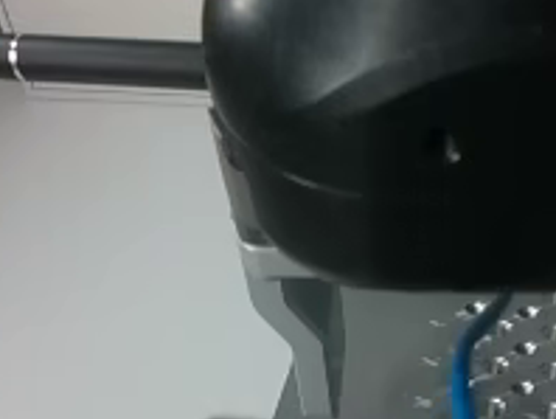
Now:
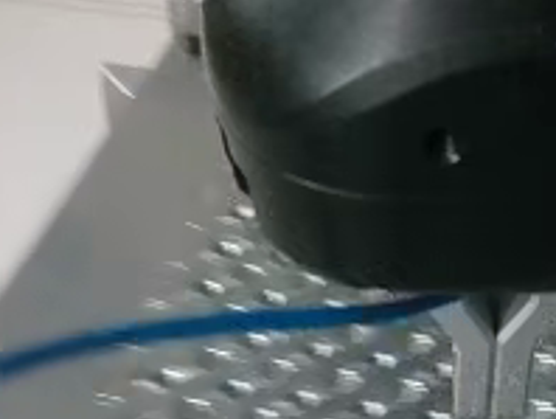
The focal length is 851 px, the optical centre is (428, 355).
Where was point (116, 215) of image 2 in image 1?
[367, 319]
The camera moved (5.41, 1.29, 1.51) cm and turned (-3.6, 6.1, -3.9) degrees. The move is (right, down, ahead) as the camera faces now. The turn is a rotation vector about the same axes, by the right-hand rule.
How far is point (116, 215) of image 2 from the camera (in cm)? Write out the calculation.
Same point in image 1: (367, 319)
Lens distortion: small
Corrected for the turn = (367, 319) rotated by (3.6, -6.1, 3.9) degrees = (279, 257)
Shift in x = 279 - 116 = 163 px
Pixels from centre = 279 - 428 = -149 px
Depth = (focal length · move right - pixels from centre · move ahead) / shift = (851 · 5.41 - (-149) · 1.51) / 163 = (4603.91 - (-224.99)) / 163 = 4828.9 / 163 = 29.6 cm
